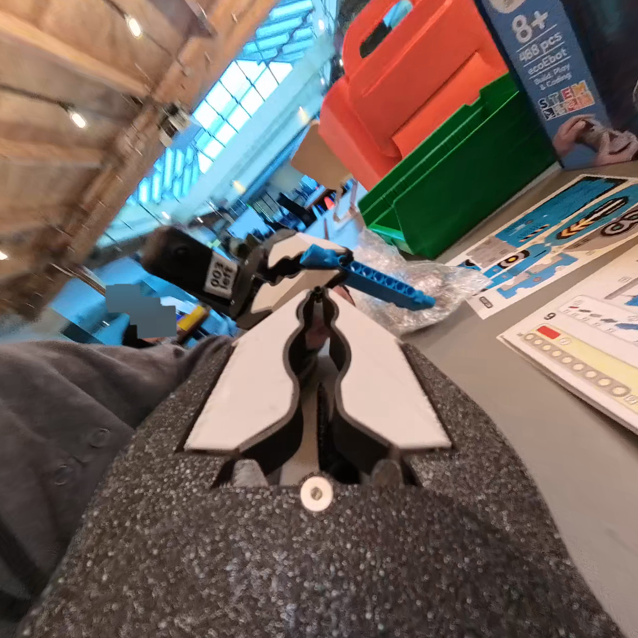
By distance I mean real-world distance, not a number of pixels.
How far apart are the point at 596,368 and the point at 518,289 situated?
104 mm

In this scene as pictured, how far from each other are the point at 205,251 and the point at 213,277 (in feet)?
0.082

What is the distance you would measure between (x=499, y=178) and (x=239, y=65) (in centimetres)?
661.6

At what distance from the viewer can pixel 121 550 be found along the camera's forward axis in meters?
0.045

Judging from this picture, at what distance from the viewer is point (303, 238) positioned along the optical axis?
0.194 m

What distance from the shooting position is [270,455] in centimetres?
7.0

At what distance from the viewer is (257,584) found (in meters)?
0.041

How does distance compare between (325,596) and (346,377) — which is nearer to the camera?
(325,596)

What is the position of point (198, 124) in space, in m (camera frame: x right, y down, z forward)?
(-1.822, -2.952, 4.158)

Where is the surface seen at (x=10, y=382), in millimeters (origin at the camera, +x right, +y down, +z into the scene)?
(-341, 71, 304)

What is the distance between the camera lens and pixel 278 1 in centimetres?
367.8

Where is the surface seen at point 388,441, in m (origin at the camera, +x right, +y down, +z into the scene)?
(0.016, 0.029, 0.064)

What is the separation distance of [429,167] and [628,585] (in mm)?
562

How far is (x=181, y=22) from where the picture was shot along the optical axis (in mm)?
3533

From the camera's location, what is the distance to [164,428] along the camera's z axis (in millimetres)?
68

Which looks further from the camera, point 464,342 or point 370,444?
point 464,342

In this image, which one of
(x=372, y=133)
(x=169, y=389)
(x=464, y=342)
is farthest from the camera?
(x=372, y=133)

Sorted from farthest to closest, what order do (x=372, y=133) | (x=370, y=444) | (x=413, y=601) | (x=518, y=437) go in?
(x=372, y=133) > (x=518, y=437) > (x=370, y=444) > (x=413, y=601)

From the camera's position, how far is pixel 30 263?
4.668 meters

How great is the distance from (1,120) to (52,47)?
100.1cm

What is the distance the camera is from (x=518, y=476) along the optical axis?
0.057m

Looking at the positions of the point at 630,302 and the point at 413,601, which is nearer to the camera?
the point at 413,601

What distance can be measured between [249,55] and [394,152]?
6.435m
